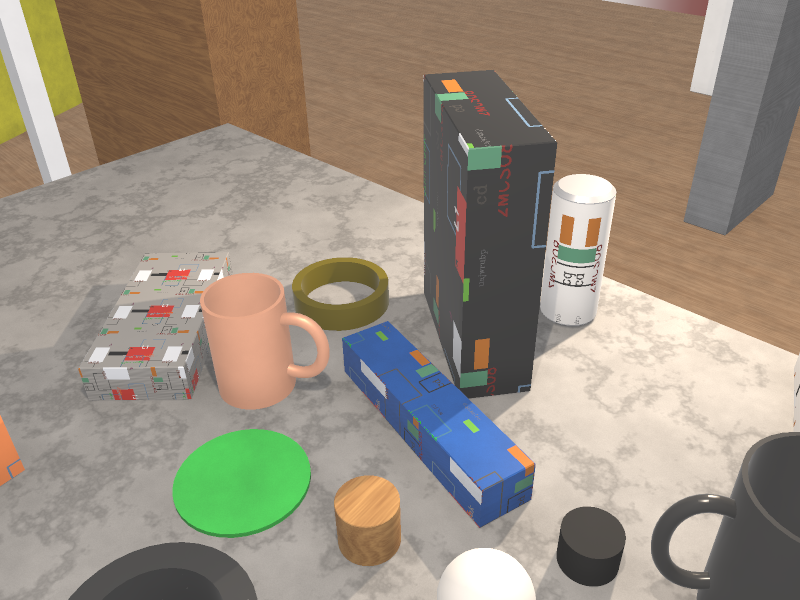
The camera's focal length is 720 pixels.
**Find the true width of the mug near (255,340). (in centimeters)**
8.9 cm

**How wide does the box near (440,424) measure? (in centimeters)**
5.6 cm

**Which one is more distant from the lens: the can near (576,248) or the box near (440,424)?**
the can

